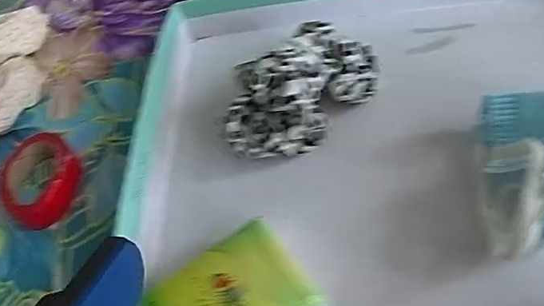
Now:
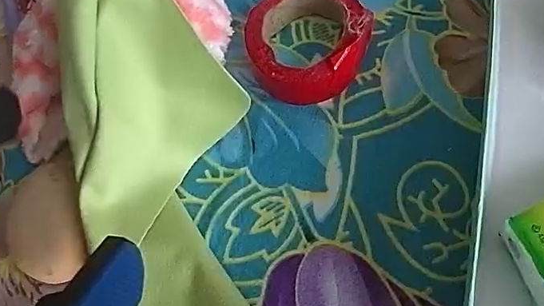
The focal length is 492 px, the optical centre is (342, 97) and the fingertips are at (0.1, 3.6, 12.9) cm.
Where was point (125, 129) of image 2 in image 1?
out of view
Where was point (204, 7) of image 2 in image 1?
out of view
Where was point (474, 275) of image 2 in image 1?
out of view
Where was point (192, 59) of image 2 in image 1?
out of view
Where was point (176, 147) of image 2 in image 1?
out of view
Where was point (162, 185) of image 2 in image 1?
out of view
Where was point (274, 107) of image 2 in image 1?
[25, 233]
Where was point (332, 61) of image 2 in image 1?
[45, 196]
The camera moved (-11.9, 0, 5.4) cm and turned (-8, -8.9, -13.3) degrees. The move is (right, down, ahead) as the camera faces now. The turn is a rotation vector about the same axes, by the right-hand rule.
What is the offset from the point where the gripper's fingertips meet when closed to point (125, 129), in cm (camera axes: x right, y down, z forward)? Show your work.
Match in image 1: out of view, so can't triangulate
Depth ≈ 16.5 cm
Right of the camera ≈ -7.9 cm
Down from the camera ≈ 1.2 cm
Offset = (right, down, depth) - fingertips = (-7.9, 1.2, 16.5) - (0.1, 3.6, 12.9) = (-8.0, -2.4, 3.6) cm
Would closing now pinch that exact spot? no
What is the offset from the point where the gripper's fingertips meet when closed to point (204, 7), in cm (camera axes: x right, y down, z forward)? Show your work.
Match in image 1: out of view, so can't triangulate
Depth ≈ 17.5 cm
Right of the camera ≈ -5.1 cm
Down from the camera ≈ -3.3 cm
Offset = (right, down, depth) - fingertips = (-5.1, -3.3, 17.5) - (0.1, 3.6, 12.9) = (-5.2, -6.9, 4.6) cm
Would closing now pinch that exact spot? no
